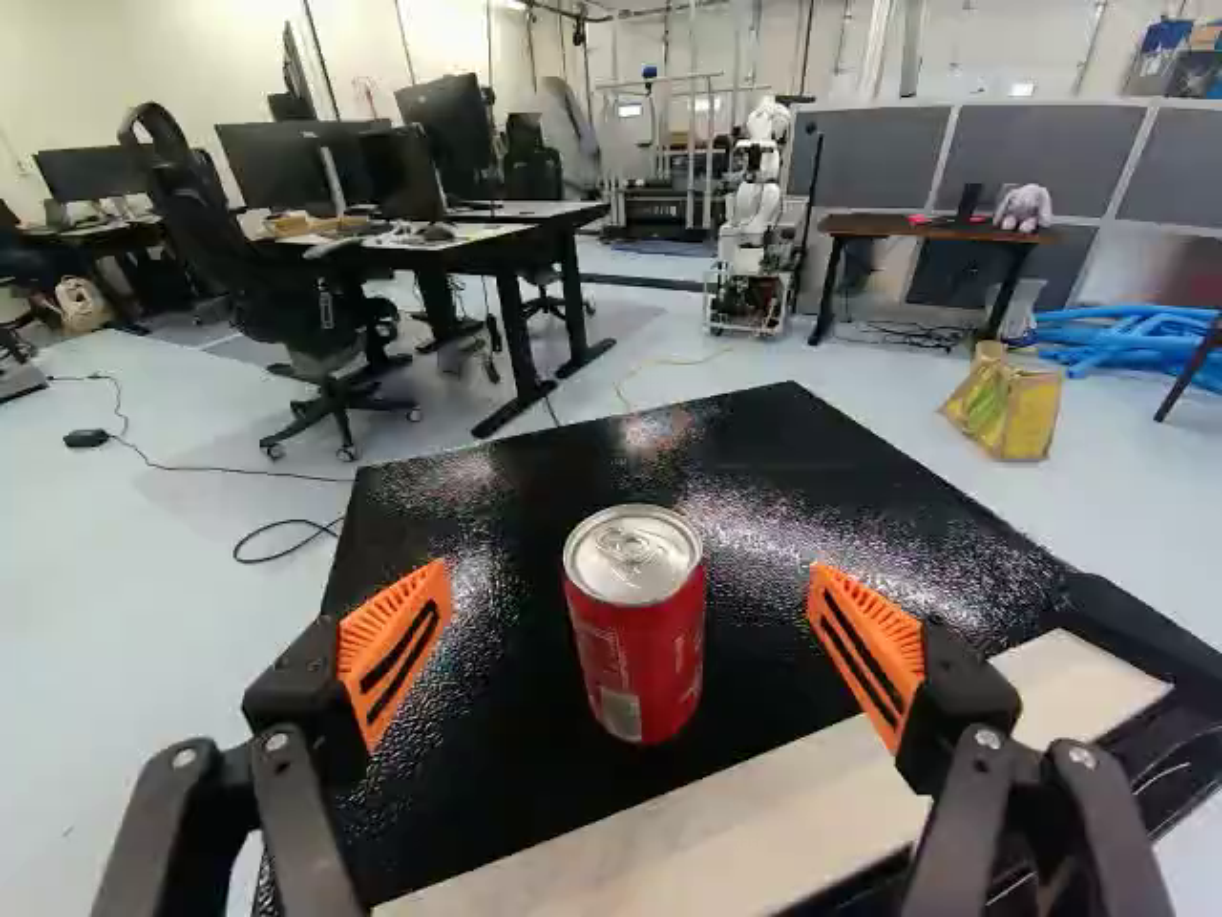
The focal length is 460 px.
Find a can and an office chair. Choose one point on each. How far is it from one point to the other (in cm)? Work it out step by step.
Can: pixel (642, 660), depth ≈ 17.5 cm
Office chair: pixel (316, 323), depth ≈ 163.2 cm
Gap across the image ≈ 129.5 cm
Depth gap = 163.2 − 17.5 = 145.7 cm
Straight-line distance = √(gap across the image² + depth gap²) = √(129.5² + 145.7²) = 194.9 cm
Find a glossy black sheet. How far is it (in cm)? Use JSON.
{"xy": [516, 767], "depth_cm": 21.2}
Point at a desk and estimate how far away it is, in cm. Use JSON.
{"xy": [468, 241], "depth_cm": 165.3}
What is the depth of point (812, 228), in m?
2.928
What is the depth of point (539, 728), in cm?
22.6
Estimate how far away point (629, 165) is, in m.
5.755
